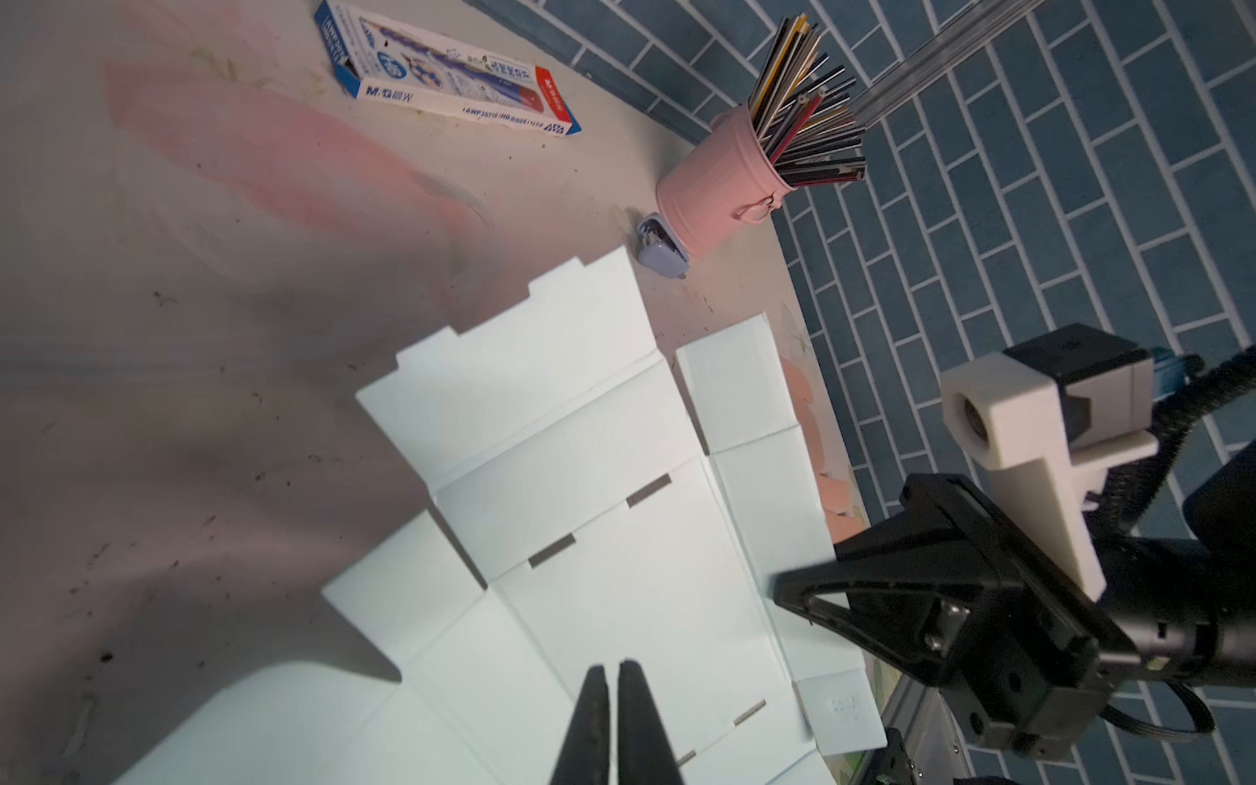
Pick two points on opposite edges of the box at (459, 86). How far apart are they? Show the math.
Actual size: about 19.3 cm
Edge pixels: (323, 42), (578, 125)
Size in the image = sqrt((578 - 323)^2 + (125 - 42)^2) = 268 px
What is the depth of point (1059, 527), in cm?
16.1
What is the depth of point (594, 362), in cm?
16.2
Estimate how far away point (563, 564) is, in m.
0.180
